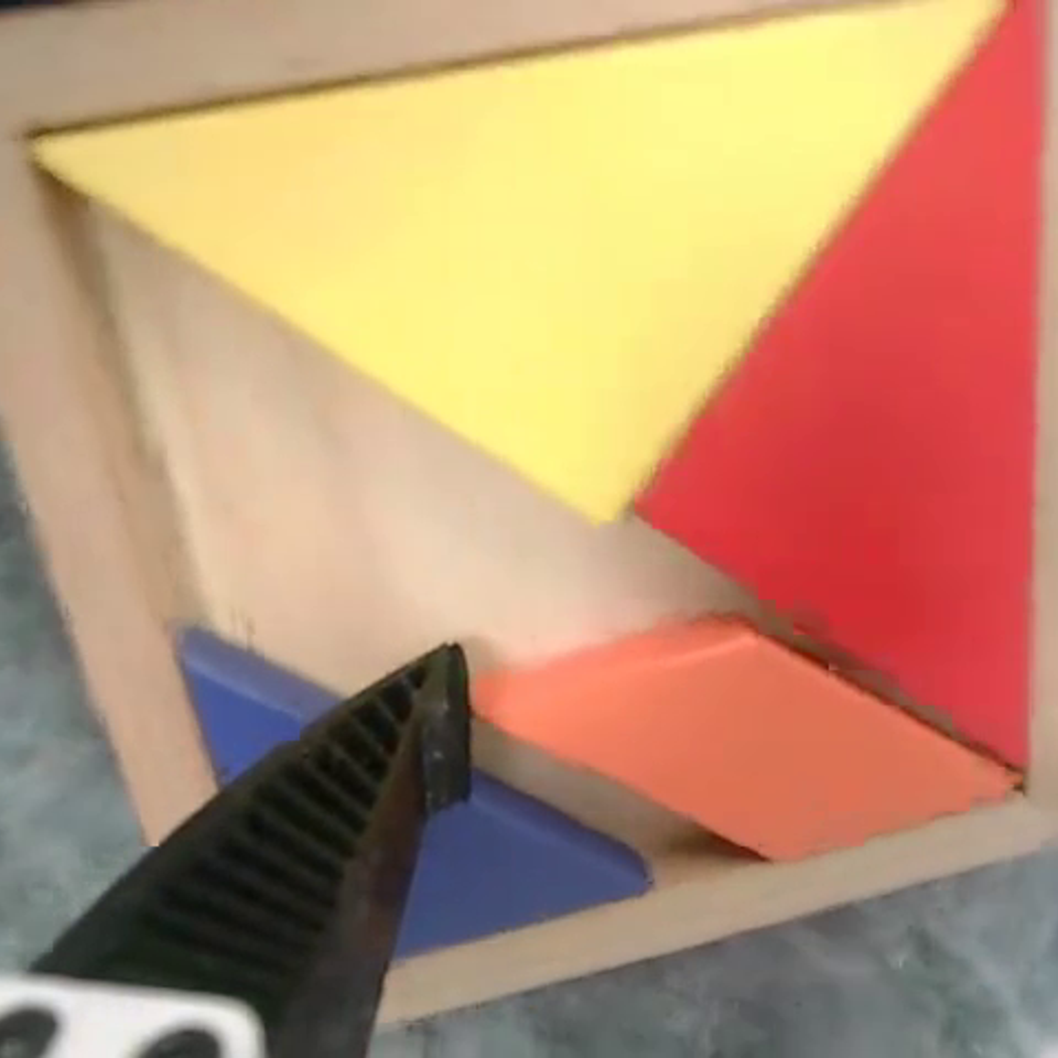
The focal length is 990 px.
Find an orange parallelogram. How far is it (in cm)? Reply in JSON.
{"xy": [754, 750], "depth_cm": 12.4}
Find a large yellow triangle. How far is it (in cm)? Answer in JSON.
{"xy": [536, 245], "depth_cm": 10.2}
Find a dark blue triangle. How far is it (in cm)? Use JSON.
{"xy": [512, 860], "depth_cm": 12.5}
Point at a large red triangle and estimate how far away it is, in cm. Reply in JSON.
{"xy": [887, 463], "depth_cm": 11.7}
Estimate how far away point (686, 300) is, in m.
0.11
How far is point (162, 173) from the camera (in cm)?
9.3
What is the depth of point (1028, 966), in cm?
16.0
